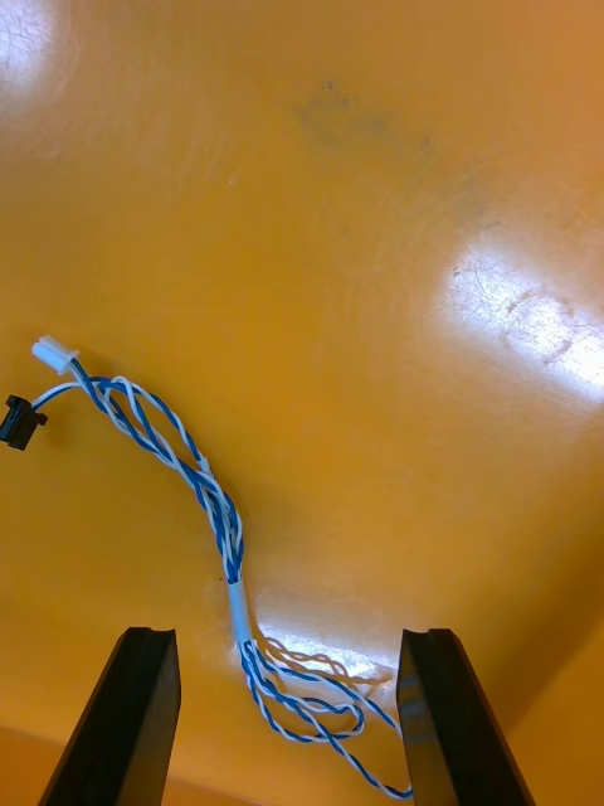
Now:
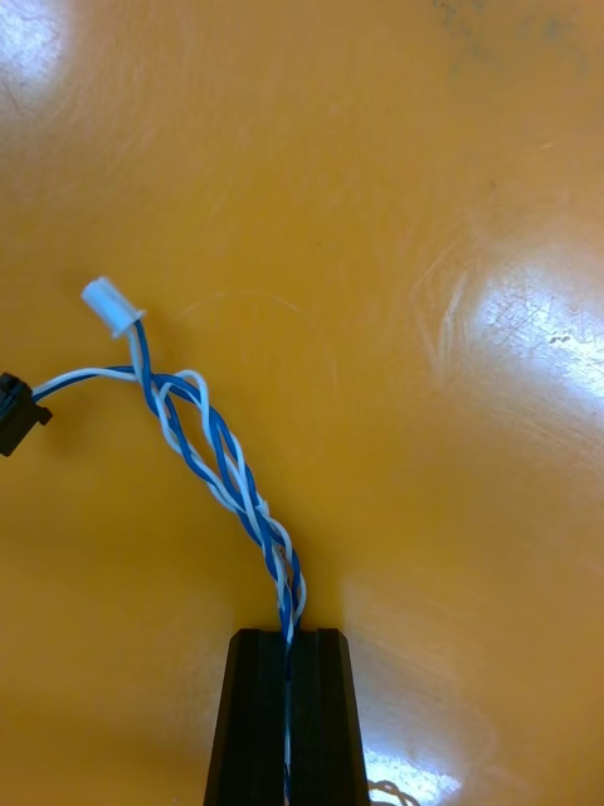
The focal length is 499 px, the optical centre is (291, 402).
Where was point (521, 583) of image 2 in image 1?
[390, 507]
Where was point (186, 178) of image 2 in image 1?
[134, 234]
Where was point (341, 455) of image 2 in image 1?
[255, 420]
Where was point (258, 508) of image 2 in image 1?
[199, 458]
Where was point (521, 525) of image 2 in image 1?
[386, 466]
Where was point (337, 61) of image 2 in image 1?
[233, 152]
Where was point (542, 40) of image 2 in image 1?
[373, 134]
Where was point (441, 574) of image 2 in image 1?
[332, 502]
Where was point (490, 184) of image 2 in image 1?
[344, 231]
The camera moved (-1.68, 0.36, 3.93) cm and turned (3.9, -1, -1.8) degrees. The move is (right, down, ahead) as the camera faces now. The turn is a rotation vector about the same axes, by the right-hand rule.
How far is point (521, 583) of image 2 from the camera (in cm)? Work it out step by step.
Same point in image 1: (390, 507)
Lens distortion: small
Without the rotation = (390, 507) rotated by (-3.9, 1, 1.8) degrees = (397, 547)
Shift in x = 397 - 521 = -124 px
Pixels from centre = 397 - 291 = 106 px
Depth = (focal length · move right - pixels from centre · move ahead) / shift = (499 · (-1.68) - 106 · 3.93) / (-124) = (-838.32 - 416.58) / (-124) = -1254.9 / (-124) = 10.1 cm
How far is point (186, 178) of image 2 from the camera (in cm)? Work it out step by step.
Same point in image 1: (134, 234)
Lens distortion: small
Without the rotation = (134, 234) rotated by (-3.9, 1, 1.8) degrees = (151, 267)
Shift in y = 267 - 178 = 89 px
Pixels from centre = 267 - 402 = -135 px
Depth = (focal length · move down - pixels from centre · move ahead) / shift = (499 · 0.36 - (-135) · 3.93) / 89 = (179.64 - (-530.55)) / 89 = 710.19 / 89 = 8.0 cm
